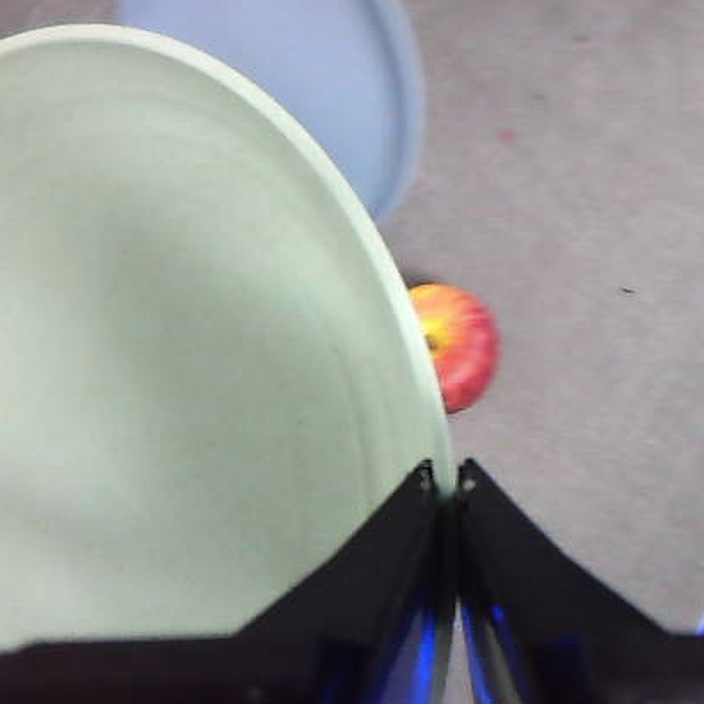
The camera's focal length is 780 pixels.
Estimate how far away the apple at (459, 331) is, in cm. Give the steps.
Physical size ≈ 6.4 cm
Edge pixels: (445, 286), (480, 395)
Apparent size = √((480 − 445)² + (395 − 286)²) = 114 px
Distance = focal length × physical size ÷ apparent size = 780 × 6.4 ÷ 114 = 43.8 cm
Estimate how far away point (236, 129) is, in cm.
14.8
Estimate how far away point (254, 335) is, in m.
0.162
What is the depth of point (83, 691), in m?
0.053
